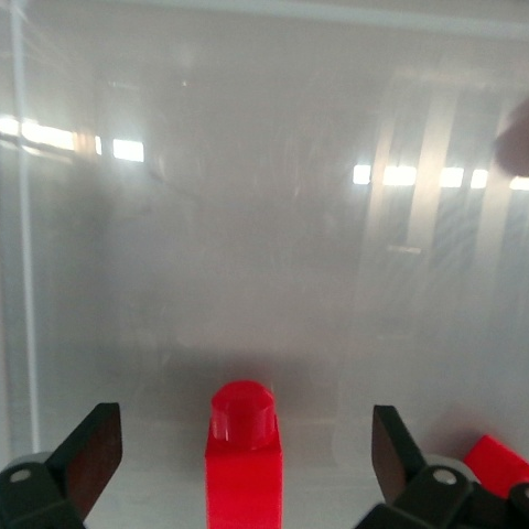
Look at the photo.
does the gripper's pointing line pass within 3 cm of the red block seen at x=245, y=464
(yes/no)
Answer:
yes
